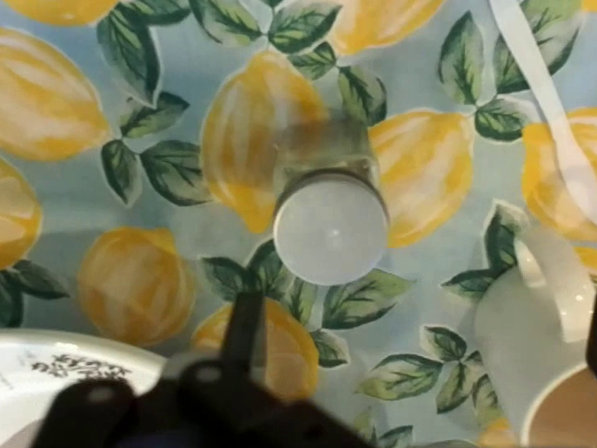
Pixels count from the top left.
Taking the lid at (331, 232) as the closer one, how much farther is pixel (532, 274)?
Answer: Roughly 3.3 in
does the camera sit more than 10 in from pixel (512, 130)
Answer: Yep
What's the as-the-crow-flies distance from the lid at (331, 232) to pixel (271, 361)?
Answer: Roughly 6.4 in
For this image, determine the depth of pixel (271, 361).
Answer: Roughly 14.3 in
Report the depth value at pixel (555, 28).
Answer: Roughly 11.5 in
